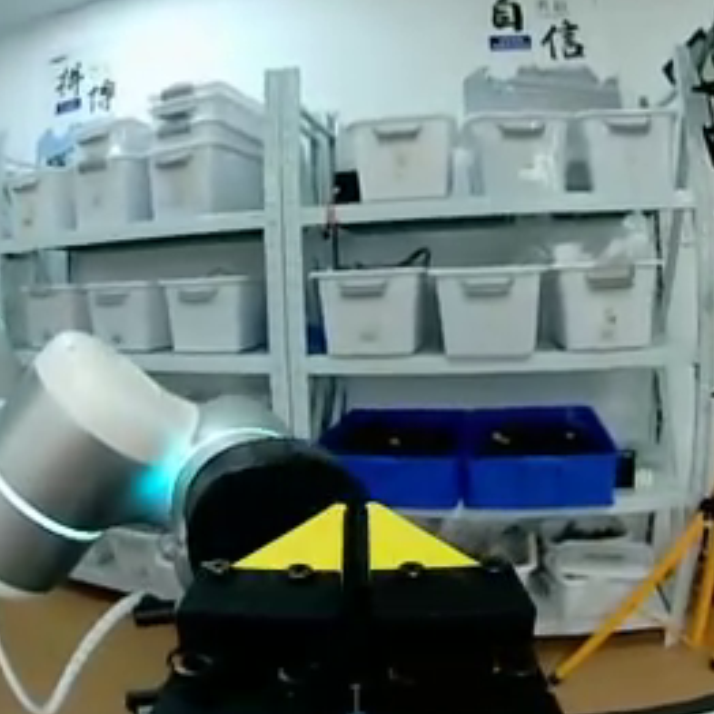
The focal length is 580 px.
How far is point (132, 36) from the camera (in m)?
2.310
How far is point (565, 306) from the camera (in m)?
1.414
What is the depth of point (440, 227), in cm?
193.1
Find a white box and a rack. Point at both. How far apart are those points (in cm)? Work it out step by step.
White box: pixel (213, 312), depth ~ 170.4 cm
Rack: pixel (298, 224), depth ~ 160.3 cm
Difference in the image plane ~ 36.5 cm
Depth difference = 170.4 - 160.3 = 10.1 cm
Total distance = sqrt(difference in the image plane**2 + depth difference**2) = sqrt(36.5**2 + 10.1**2) = 37.9 cm
